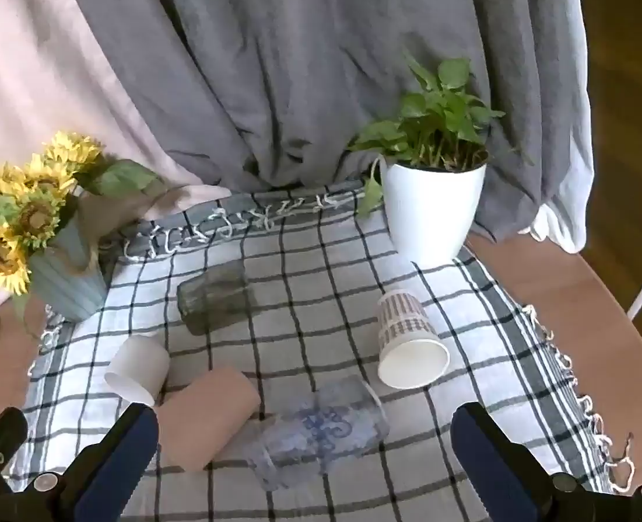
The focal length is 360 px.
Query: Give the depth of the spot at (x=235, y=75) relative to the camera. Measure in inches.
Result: 18.0 inches.
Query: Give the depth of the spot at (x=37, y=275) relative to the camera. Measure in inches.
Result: 15.2 inches.
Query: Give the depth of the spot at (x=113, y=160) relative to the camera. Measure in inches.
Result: 19.2 inches.
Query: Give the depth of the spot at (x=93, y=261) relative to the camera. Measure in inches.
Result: 18.2 inches.
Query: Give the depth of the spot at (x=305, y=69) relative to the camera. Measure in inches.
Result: 16.8 inches.
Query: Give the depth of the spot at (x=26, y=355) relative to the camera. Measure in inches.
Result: 17.4 inches.
